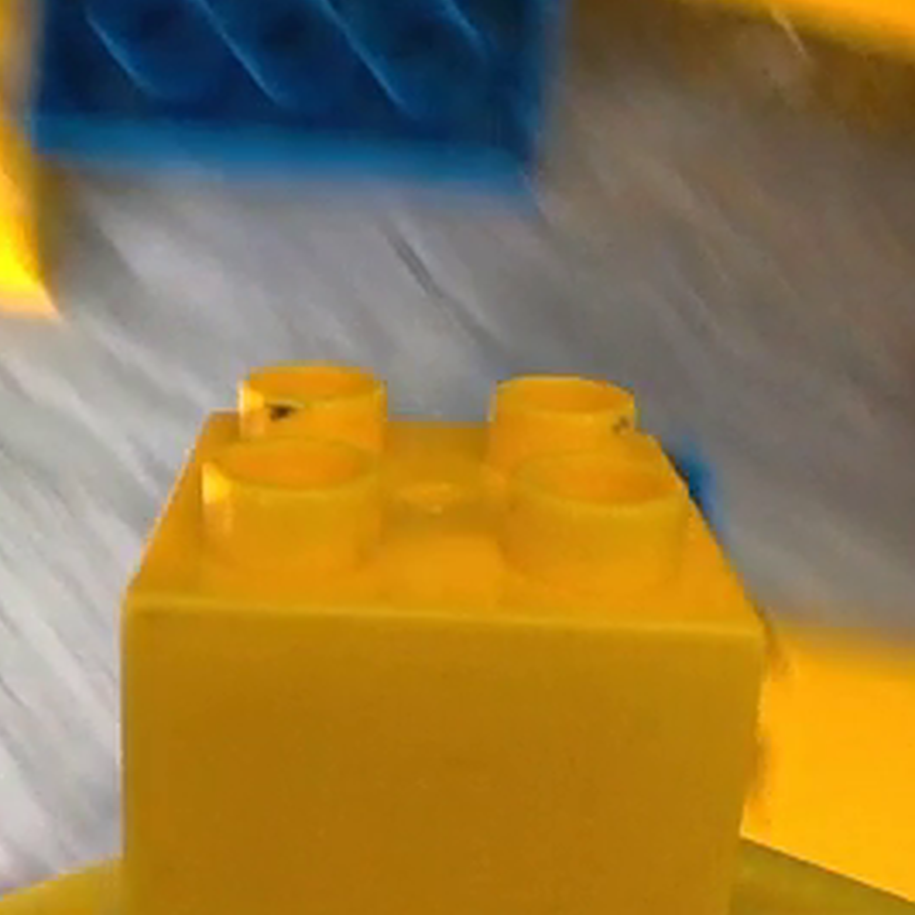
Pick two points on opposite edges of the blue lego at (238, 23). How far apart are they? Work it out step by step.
True size ≈ 6.3 cm
Edge pixels: (39, 15), (556, 38)
Size in pixels = √((556 - 39)² + (38 - 15)²) = 518 px
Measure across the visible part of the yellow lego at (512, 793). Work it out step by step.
True size ≈ 3.2 cm
Edge pixels: (128, 793), (741, 793)
Size in pixels = 741 - 128 = 613 px
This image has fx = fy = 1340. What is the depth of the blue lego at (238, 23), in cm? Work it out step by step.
Distance from the camera = focal length · true size / size in pixels = 1340 · 6.3 / 518 = 16.3 cm
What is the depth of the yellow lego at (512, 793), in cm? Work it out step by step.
Distance from the camera = focal length · true size / size in pixels = 1340 · 3.2 / 613 = 7.0 cm
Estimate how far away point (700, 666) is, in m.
0.067
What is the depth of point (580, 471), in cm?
7.7
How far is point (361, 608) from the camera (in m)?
0.067
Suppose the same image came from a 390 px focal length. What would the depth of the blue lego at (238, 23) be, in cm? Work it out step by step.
Distance from the camera = focal length · true size / size in pixels = 390 · 6.3 / 518 = 4.7 cm
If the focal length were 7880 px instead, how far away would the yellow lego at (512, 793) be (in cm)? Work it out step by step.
Distance from the camera = focal length · true size / size in pixels = 7880 · 3.2 / 613 = 41.1 cm
